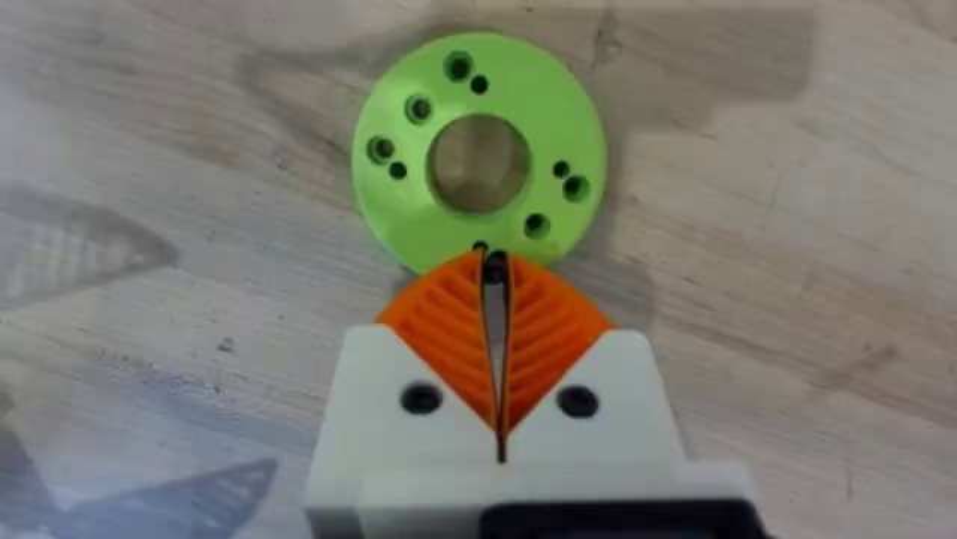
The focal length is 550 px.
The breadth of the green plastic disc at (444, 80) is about 0.09 meters.
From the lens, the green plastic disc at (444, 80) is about 0.18 meters away.
